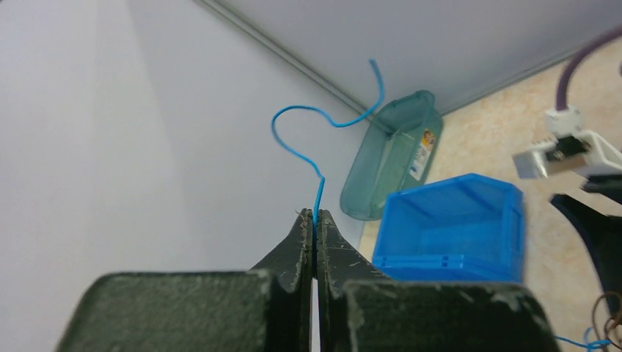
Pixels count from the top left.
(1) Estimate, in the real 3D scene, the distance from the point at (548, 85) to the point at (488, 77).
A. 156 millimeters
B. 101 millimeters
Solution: A. 156 millimeters
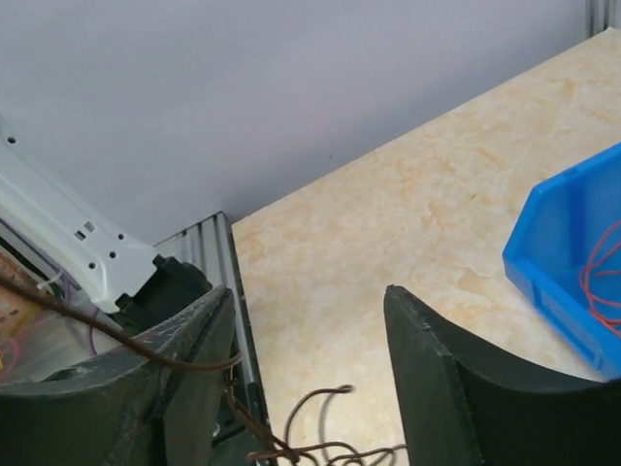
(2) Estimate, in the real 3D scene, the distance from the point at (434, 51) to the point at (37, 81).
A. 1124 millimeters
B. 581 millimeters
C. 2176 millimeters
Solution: B. 581 millimeters
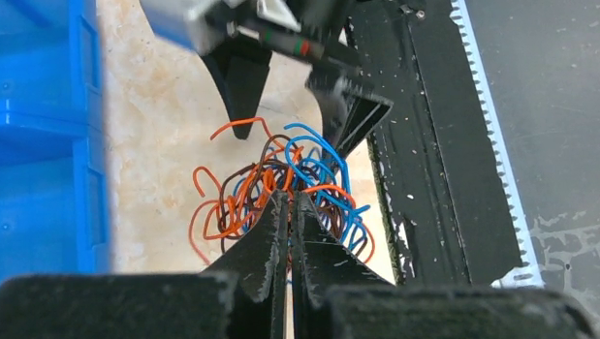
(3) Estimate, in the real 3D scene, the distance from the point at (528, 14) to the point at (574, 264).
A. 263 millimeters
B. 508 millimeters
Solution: A. 263 millimeters
